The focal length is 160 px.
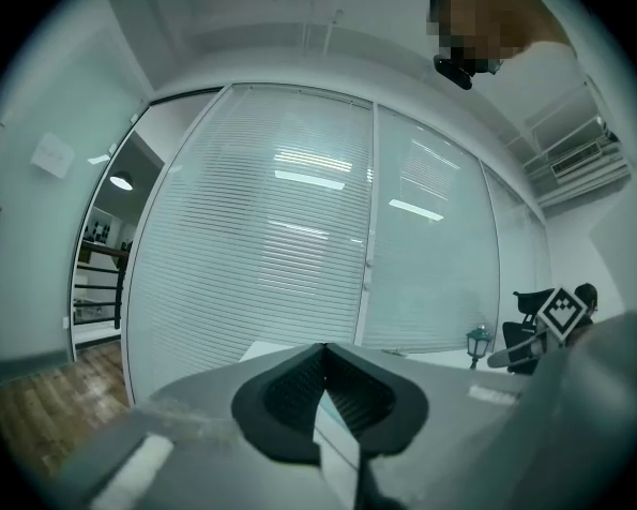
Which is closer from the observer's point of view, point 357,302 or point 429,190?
point 357,302

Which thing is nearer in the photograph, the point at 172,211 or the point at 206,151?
the point at 172,211

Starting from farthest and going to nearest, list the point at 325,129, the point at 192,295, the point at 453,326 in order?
the point at 325,129, the point at 453,326, the point at 192,295

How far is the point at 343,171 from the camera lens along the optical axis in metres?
0.737

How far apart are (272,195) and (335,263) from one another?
0.397 m

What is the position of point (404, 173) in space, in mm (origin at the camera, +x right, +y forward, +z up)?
(475, 786, 459)

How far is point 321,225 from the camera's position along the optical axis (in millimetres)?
669

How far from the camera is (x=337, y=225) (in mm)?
678

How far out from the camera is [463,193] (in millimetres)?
843

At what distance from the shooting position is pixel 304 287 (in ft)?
2.002

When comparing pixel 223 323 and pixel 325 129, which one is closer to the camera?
pixel 223 323

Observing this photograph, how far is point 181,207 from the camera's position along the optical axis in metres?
0.595

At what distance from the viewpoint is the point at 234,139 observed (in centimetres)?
70.4

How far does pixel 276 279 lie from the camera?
60.2 cm

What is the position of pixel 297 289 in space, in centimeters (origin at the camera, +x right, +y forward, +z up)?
(-8.2, 60.4, -13.3)

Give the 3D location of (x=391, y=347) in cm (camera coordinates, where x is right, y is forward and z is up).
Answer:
(31.7, 60.7, -40.1)

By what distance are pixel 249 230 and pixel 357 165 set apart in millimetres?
610

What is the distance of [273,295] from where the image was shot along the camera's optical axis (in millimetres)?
588

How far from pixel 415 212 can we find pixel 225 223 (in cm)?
90.1

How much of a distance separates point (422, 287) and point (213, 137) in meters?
1.338

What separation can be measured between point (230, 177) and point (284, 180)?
25.5cm

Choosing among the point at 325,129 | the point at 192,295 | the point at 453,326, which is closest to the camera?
the point at 192,295

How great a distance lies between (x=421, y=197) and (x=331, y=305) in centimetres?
73.9
